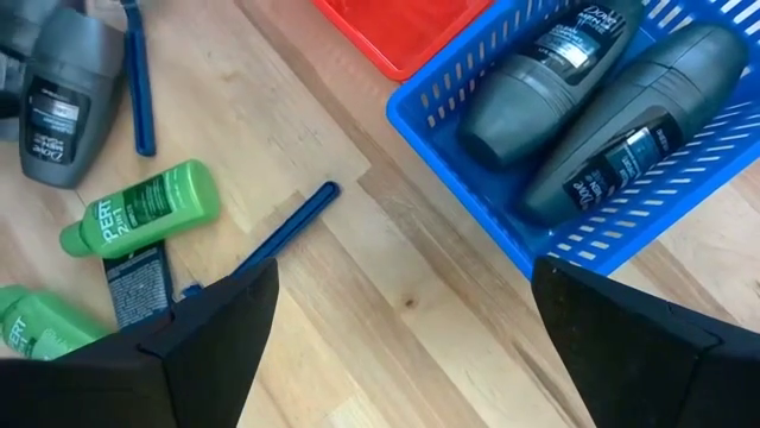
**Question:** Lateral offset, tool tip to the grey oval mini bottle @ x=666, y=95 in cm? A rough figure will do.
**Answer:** 11 centimeters right

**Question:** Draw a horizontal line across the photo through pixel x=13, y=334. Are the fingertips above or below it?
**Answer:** Above

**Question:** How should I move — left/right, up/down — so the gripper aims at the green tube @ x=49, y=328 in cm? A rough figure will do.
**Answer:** 21 centimeters left, then 9 centimeters down

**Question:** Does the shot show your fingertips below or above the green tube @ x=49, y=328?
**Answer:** Above

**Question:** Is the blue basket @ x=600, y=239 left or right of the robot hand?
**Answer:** Right

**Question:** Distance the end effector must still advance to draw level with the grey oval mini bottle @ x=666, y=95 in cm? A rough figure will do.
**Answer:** 7 centimeters

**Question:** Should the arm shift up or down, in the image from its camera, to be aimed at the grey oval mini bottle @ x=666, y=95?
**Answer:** Up

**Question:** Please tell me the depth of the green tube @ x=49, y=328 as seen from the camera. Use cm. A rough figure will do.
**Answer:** 23 centimeters

